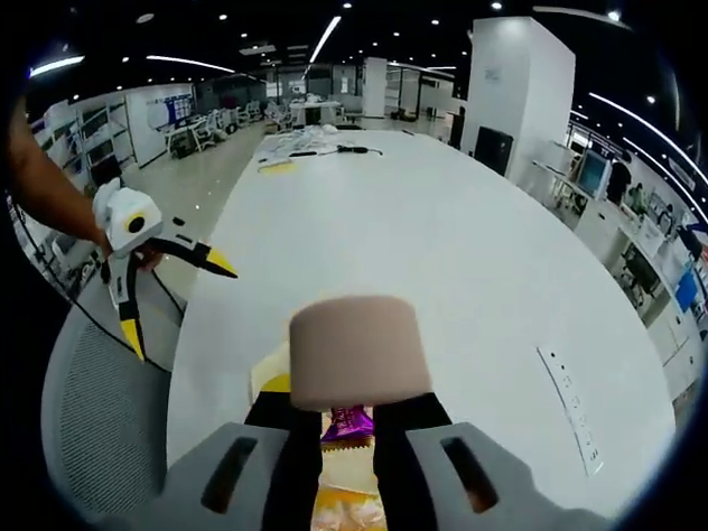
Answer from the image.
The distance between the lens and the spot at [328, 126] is 1.316 m.
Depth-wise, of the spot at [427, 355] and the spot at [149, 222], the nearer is the spot at [149, 222].
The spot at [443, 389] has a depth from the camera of 0.263 m.
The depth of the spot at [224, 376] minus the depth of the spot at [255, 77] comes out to -4.613 m.
